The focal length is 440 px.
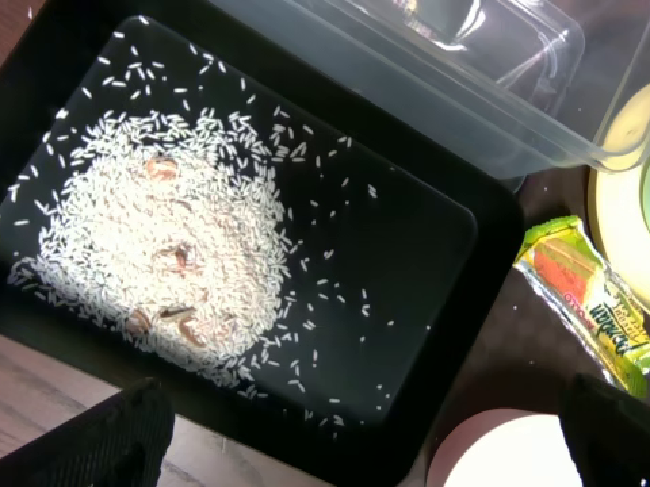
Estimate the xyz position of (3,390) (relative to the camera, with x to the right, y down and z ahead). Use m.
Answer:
(-0.170, 0.078, 0.247)

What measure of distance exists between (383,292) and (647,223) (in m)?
0.195

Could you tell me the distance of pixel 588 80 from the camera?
0.257 meters

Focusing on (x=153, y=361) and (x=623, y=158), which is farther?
(x=153, y=361)

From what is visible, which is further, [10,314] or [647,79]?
[10,314]

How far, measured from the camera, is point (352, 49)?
8.09 inches

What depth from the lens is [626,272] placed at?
28.6 cm

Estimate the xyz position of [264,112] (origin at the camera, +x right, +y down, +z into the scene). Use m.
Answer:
(-0.035, -0.078, 0.267)

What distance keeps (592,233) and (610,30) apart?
13.0 centimetres

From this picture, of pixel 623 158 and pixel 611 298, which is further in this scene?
pixel 611 298

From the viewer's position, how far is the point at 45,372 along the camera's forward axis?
24.9 centimetres

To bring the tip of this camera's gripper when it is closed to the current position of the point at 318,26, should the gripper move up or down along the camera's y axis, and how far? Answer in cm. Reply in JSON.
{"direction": "up", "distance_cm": 13.4}

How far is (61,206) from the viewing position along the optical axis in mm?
252

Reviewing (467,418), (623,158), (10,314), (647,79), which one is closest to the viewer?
(623,158)

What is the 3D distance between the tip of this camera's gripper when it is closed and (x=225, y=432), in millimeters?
172

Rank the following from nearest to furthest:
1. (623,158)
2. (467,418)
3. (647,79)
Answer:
(623,158), (647,79), (467,418)

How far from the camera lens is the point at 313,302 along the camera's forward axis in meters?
0.267

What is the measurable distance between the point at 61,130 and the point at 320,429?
225 millimetres

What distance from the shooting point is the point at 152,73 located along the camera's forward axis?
10.26 inches

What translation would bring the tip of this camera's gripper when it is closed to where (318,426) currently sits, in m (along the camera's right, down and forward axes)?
(-0.010, 0.076, 0.170)

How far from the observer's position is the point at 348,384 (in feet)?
0.878

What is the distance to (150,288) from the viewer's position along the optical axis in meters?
0.256

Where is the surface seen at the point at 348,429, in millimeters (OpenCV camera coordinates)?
(15, 113, 267)

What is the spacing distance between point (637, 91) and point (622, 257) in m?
0.125

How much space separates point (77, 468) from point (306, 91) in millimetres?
227

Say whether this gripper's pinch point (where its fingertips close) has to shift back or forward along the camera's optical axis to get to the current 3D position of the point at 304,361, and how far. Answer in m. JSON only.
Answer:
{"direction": "forward", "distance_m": 0.170}

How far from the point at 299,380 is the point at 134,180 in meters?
0.149
